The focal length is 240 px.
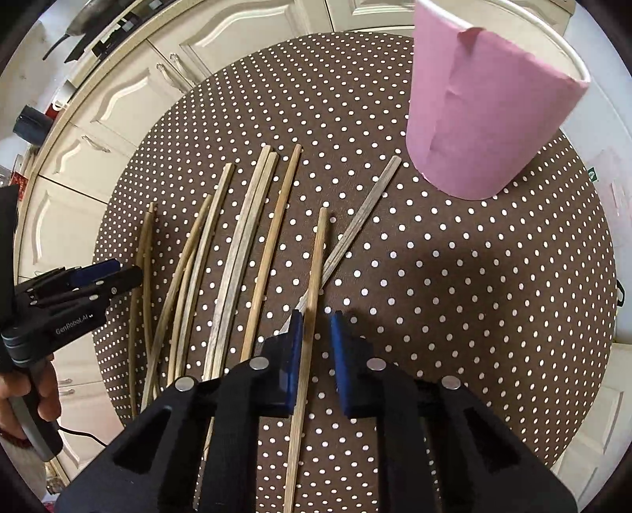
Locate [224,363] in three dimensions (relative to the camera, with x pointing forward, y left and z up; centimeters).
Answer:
(14.9, 6.3, -7.3)

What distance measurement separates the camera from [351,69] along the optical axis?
0.541 ft

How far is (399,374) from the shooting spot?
0.234ft

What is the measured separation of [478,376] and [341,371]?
10.0 cm

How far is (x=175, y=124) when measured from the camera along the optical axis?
8.19 inches

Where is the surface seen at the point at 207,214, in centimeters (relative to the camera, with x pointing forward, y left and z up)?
(17.2, 8.3, 3.3)

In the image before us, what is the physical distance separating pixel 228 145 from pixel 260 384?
18.1 centimetres

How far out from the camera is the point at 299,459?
125 mm

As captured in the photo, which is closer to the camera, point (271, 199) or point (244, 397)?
point (244, 397)

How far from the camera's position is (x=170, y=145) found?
203mm

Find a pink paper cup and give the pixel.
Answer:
(486,118)

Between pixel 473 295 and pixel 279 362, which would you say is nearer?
pixel 279 362

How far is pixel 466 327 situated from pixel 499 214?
7.4 cm

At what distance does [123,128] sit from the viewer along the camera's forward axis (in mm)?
507

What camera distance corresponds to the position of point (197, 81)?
45.5cm

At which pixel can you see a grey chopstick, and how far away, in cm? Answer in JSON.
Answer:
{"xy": [359, 218], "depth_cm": 14.2}

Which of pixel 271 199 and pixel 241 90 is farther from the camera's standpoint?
pixel 241 90

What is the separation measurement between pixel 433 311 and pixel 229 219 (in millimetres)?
146

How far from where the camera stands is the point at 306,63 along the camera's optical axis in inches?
7.01
